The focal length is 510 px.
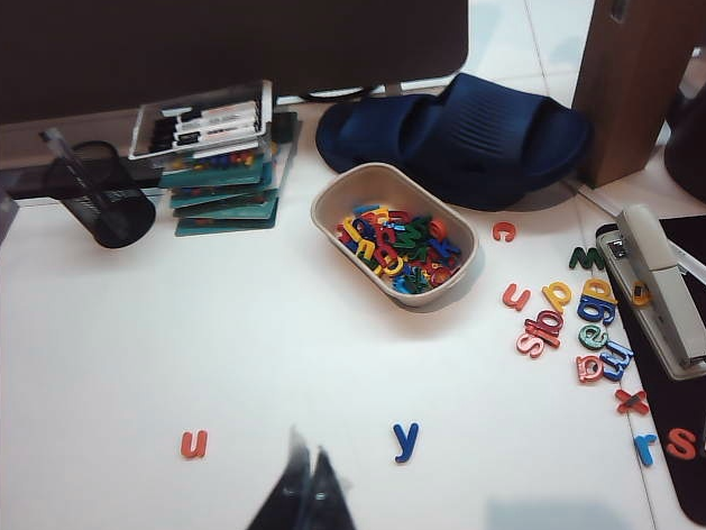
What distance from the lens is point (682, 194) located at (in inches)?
21.46

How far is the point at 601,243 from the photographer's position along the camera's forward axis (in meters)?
0.519

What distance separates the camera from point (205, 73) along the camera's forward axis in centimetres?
69.2

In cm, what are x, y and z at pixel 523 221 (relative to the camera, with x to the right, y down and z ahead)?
(18.8, -4.8, 56.2)

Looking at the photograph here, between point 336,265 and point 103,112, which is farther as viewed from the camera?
point 103,112

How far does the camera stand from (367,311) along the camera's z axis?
535 mm

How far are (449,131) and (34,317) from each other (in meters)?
0.524

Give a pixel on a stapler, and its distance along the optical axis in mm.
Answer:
(665, 289), 436 mm

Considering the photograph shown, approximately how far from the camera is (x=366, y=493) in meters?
0.436

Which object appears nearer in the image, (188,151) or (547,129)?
(547,129)

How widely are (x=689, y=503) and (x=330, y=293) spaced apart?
36.2 cm

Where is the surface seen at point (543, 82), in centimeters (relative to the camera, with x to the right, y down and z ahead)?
(25.5, -24.3, 68.1)

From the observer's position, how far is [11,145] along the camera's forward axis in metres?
0.786

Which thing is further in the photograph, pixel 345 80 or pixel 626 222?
pixel 345 80

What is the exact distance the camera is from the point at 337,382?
19.58 inches

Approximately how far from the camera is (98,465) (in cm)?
49.4

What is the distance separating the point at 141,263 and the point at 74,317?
0.313 feet

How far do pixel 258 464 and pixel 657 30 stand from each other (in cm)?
50.7
